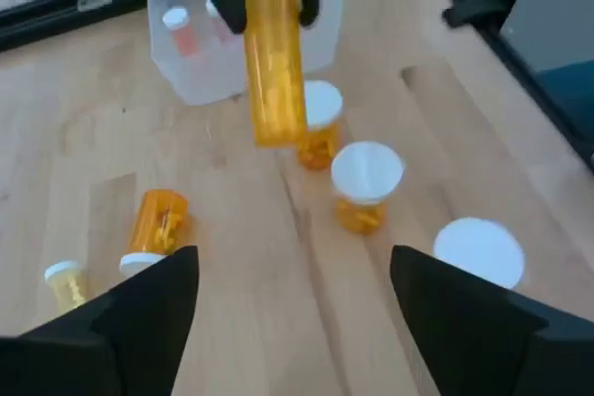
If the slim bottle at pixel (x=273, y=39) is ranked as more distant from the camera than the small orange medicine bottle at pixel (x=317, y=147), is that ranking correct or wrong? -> wrong
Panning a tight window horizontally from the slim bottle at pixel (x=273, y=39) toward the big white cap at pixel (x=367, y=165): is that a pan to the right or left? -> right
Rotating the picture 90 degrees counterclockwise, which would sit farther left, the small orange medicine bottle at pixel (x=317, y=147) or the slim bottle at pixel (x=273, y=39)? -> the slim bottle
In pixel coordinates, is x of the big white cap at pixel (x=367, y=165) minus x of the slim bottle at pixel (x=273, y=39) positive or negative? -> positive
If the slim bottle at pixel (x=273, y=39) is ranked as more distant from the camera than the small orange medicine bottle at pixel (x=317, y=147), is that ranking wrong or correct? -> wrong
